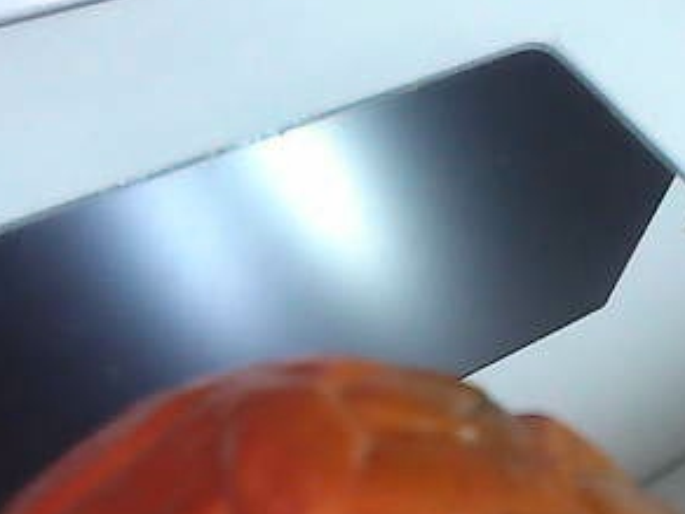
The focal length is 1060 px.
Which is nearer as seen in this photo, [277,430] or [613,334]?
[277,430]

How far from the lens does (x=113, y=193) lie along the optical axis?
0.594ft

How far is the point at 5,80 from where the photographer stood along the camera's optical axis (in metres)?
0.197

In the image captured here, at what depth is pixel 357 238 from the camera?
17.9 centimetres

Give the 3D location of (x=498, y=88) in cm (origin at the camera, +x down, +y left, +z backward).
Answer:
(-3.3, -3.0, -20.5)

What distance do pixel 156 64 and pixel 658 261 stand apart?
3.88 inches

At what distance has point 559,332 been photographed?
170 millimetres

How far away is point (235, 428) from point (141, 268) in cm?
9.8

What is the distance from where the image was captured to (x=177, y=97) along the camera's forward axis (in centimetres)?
19.8

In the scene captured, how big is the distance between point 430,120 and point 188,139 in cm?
4.4

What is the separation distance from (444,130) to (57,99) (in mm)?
69

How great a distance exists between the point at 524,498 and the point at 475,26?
162 mm

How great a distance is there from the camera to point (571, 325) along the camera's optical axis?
6.75 inches

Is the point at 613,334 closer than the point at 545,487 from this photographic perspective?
No

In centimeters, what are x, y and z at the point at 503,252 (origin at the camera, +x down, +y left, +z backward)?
(-0.1, -2.7, -18.0)

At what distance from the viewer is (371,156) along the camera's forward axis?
192 mm

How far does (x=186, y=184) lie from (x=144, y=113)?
0.019 meters

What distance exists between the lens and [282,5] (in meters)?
0.218

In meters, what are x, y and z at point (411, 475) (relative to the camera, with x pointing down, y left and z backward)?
(0.015, -0.005, -0.072)

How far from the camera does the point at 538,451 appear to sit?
0.255 feet
